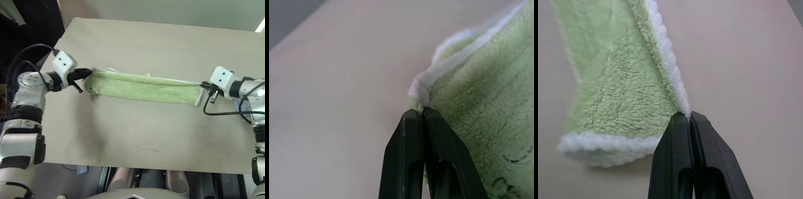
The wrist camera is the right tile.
Question: Which of the spot at pixel x=703, y=192 and the towel seen at x=612, y=78 is at the front, depth-wise?
Answer: spot at pixel x=703, y=192

Question: Which object, the spot at pixel x=627, y=66 or the spot at pixel x=688, y=127, has more distance to the camera?
Answer: spot at pixel x=627, y=66

Question: Can you tell how far the spot at pixel x=631, y=147 is from the camera, in inches?
Answer: 3.6

Question: Could you estimate how far the spot at pixel x=617, y=81 is from the camera, in inches?
Answer: 4.0

Question: What's the range from the camera to the spot at pixel x=632, y=95, in inches?
Answer: 4.0

